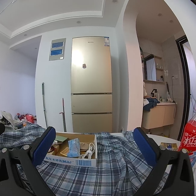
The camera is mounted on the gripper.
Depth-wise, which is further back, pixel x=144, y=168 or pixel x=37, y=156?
pixel x=144, y=168

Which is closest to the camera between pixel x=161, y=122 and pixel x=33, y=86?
pixel x=161, y=122

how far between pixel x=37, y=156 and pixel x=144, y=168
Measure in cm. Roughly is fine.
~28 centimetres

